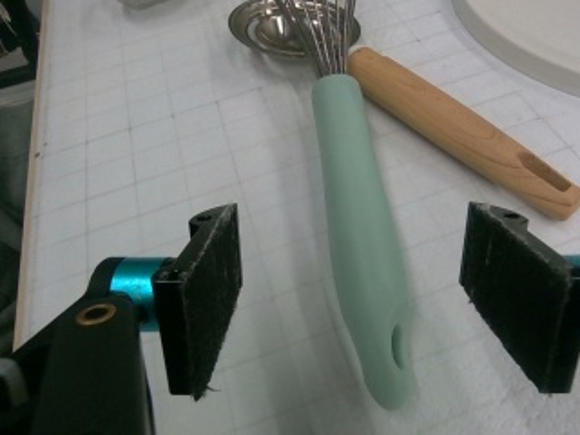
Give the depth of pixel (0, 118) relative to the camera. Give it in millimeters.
342 mm from the camera.

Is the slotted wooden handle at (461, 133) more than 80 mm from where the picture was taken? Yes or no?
yes

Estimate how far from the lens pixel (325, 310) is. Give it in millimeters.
Looks like 145 mm.

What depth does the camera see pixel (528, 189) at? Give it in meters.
The depth is 0.145 m.

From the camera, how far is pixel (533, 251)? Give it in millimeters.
I'd say 70 mm.

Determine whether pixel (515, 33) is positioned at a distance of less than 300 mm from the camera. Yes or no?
yes

